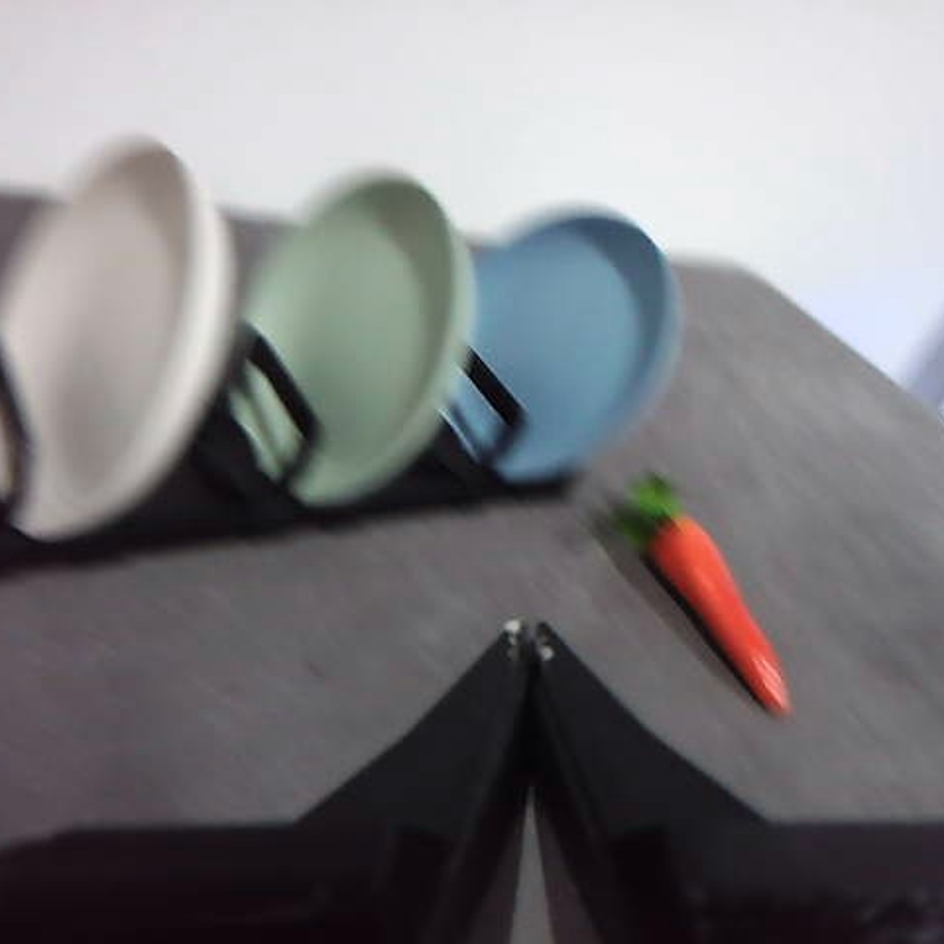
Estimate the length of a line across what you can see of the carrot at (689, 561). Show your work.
Physical size ~ 16.2 cm
Edge pixels: (632, 490), (784, 680)
Size in pixels = sqrt((784 - 632)**2 + (680 - 490)**2) = 243 px
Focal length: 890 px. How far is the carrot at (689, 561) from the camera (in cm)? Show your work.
Depth = focal length * physical size / size in pixels = 890 * 16.2 / 243 = 59.3 cm
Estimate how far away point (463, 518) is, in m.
0.592
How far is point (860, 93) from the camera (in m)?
1.150
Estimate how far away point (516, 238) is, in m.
0.657
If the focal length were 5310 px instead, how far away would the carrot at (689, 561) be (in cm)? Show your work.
Depth = focal length * physical size / size in pixels = 5310 * 16.2 / 243 = 354.0 cm
